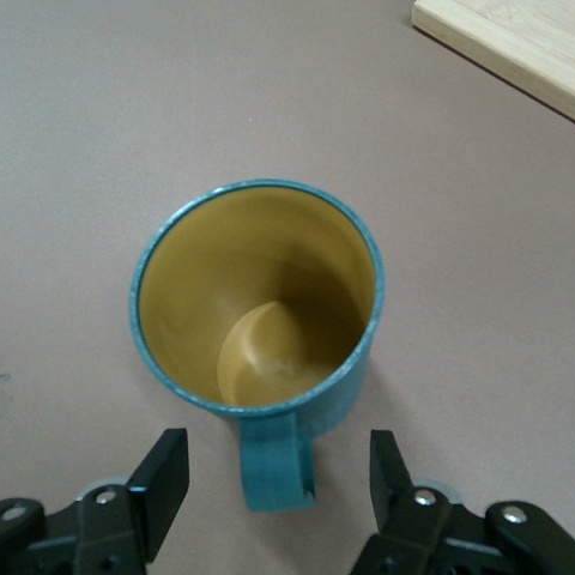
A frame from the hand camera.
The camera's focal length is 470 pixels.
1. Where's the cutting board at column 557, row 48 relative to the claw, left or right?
Right
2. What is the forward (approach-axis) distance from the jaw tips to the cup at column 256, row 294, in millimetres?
76 millimetres
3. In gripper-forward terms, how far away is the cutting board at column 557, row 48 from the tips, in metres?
0.154 metres
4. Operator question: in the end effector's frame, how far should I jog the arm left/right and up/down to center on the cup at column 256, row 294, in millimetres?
Left 15 millimetres / up 55 millimetres
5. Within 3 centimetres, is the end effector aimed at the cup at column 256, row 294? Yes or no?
No
